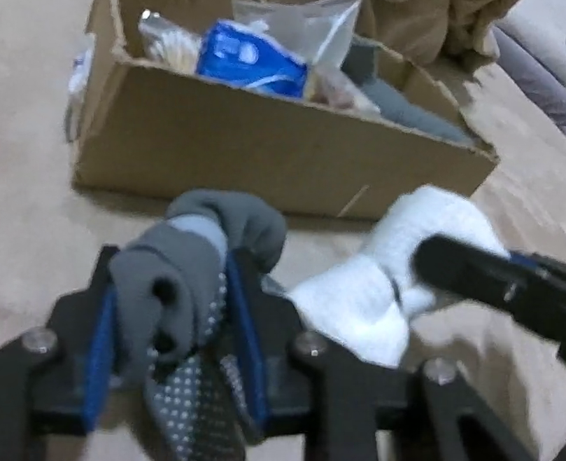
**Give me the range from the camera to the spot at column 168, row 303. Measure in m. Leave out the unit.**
0.093

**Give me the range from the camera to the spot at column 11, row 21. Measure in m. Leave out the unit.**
0.220

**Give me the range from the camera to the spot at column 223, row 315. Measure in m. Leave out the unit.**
0.112

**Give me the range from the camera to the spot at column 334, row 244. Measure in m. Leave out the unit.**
0.234

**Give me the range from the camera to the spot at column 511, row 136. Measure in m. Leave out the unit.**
0.602

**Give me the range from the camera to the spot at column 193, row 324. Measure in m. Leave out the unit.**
0.099

